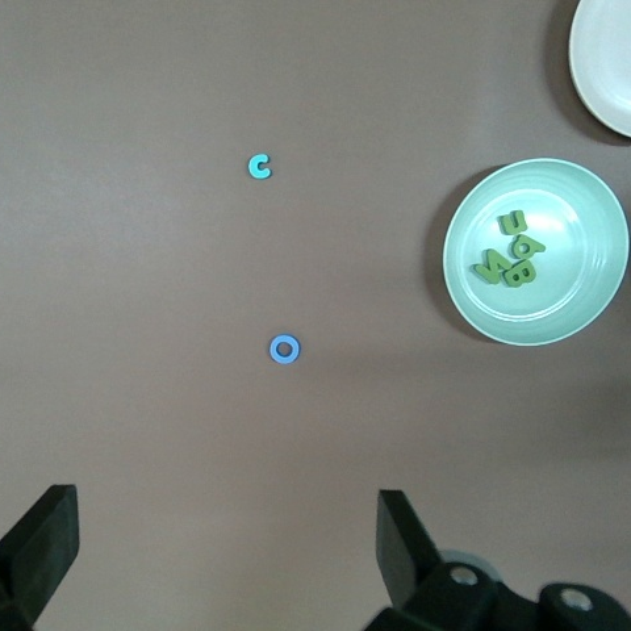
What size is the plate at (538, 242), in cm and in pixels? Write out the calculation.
Real size ≈ 19.8 cm
Edges: (467, 320), (603, 183)
Size in pixels = √((603 − 467)² + (320 − 183)²) = 193 px
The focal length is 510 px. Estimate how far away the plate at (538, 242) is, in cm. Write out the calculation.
Depth = focal length × real size ÷ size in pixels = 510 × 19.8 ÷ 193 = 52.3 cm
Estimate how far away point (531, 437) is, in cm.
59.8
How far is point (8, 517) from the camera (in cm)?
61.6
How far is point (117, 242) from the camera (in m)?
0.56
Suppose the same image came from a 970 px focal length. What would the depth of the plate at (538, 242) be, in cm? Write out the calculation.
Depth = focal length × real size ÷ size in pixels = 970 × 19.8 ÷ 193 = 99.5 cm
